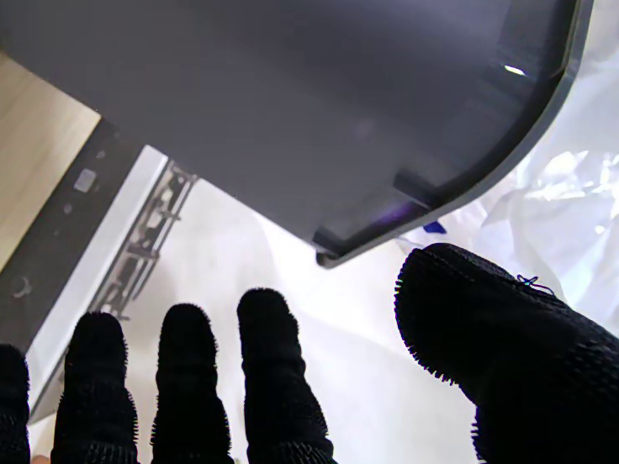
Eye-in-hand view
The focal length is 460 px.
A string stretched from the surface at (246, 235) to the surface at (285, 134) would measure 33.4cm.
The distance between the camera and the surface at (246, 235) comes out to 54.1cm.
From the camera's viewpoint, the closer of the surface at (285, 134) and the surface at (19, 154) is the surface at (285, 134).
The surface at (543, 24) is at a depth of 17.8cm.
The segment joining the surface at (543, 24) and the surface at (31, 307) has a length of 47.8cm.
